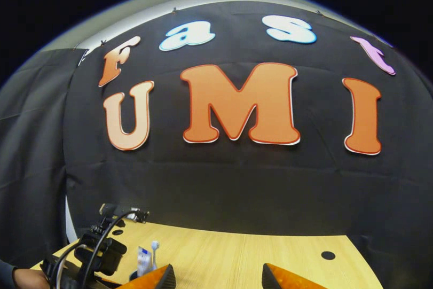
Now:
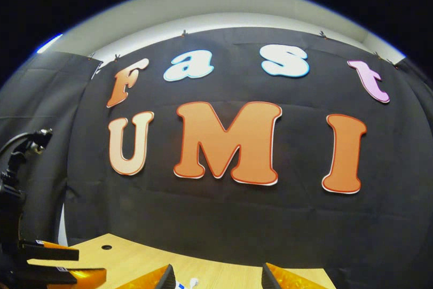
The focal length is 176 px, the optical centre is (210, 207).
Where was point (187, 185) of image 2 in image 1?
[199, 152]
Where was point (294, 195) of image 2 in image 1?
[318, 156]
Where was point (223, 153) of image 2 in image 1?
[239, 113]
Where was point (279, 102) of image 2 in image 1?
[292, 64]
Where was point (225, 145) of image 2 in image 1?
[240, 105]
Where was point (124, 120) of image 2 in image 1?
[120, 95]
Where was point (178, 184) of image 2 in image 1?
[189, 152]
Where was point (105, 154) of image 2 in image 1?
[103, 132]
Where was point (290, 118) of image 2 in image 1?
[305, 79]
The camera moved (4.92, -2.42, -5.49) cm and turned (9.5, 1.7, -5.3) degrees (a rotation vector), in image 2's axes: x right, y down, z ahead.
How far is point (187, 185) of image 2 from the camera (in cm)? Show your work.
Match in image 1: (199, 152)
Lens distortion: too large to triangulate
Depth ≈ 62.6 cm
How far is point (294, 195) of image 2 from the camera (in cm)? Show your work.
Match in image 1: (318, 156)
Lens distortion: too large to triangulate
Depth ≈ 52.7 cm
